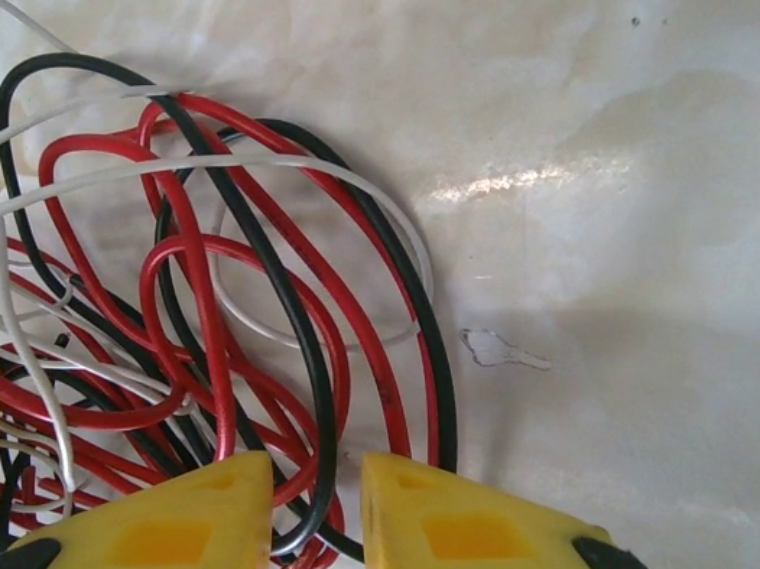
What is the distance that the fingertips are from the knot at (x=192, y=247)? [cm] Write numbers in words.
Five centimetres.
